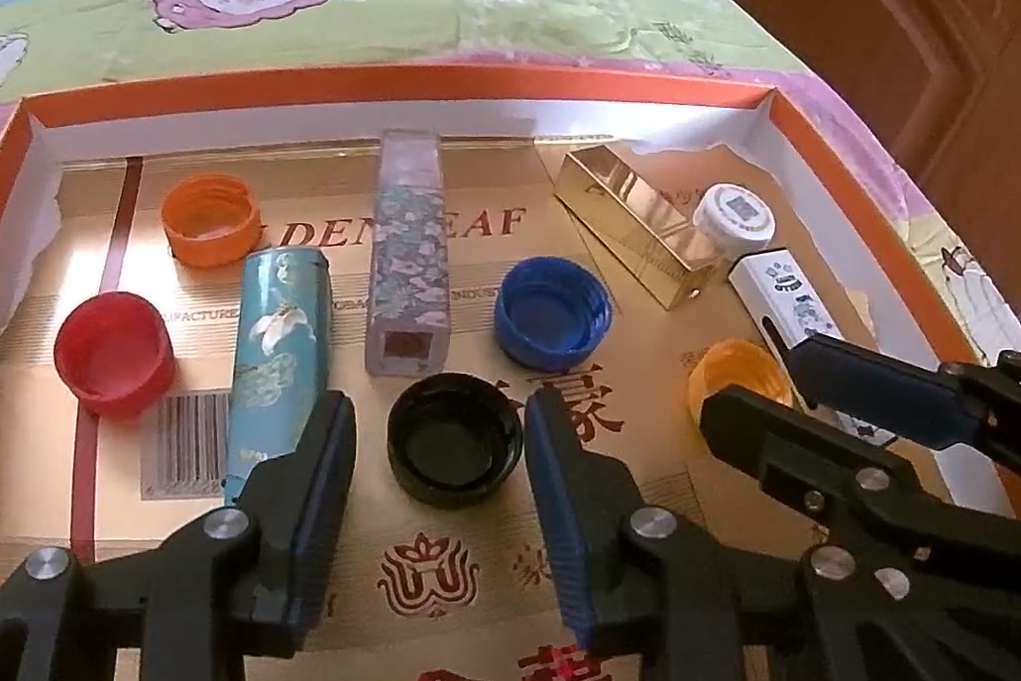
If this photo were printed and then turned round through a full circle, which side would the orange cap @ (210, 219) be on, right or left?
left
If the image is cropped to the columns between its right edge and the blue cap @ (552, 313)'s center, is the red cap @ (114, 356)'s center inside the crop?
no
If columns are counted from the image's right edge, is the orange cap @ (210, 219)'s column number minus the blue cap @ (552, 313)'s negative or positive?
positive
